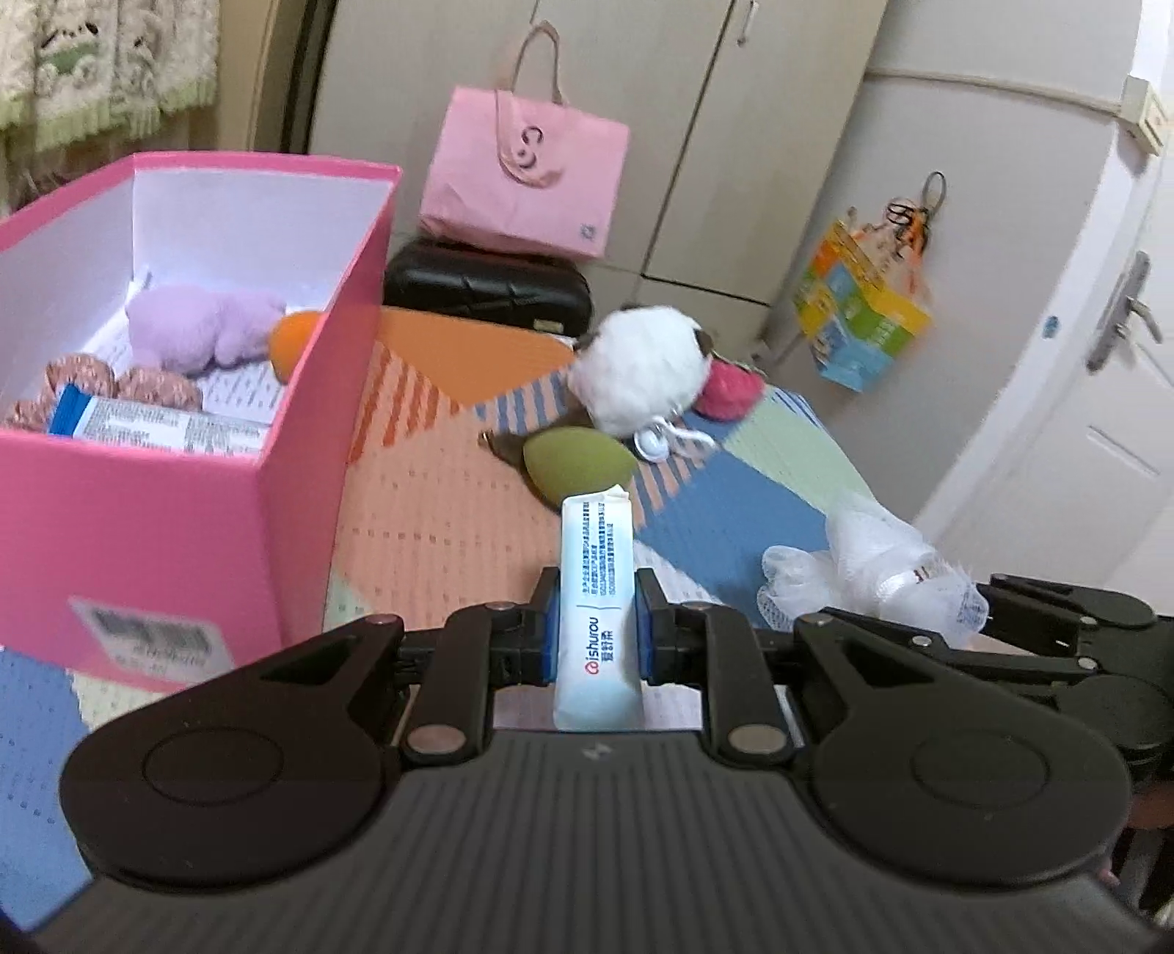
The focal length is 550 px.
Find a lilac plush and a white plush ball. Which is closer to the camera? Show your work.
Lilac plush: pixel (185, 329), depth ~ 22.8 cm
White plush ball: pixel (642, 369), depth ~ 29.6 cm
Compare the depths: 22.8 < 29.6
Answer: lilac plush
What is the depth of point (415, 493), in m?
0.244
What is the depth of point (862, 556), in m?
0.184
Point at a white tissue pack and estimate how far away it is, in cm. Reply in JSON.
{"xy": [596, 684], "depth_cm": 11.6}
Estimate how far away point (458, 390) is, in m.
0.321
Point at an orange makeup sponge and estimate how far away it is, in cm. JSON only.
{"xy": [291, 332], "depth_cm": 25.5}
